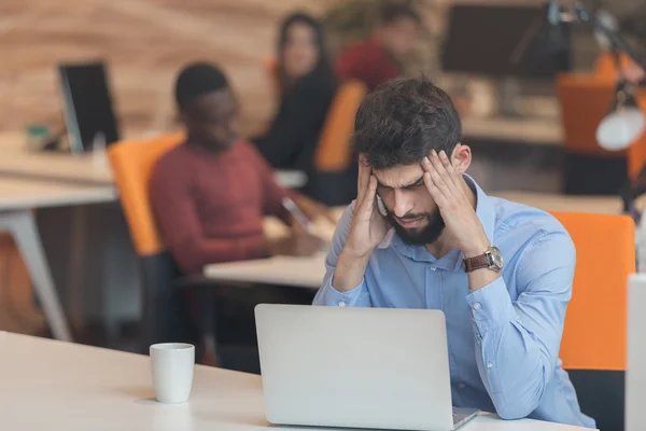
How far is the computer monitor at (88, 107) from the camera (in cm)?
902.4
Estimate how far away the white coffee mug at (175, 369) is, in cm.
337.1
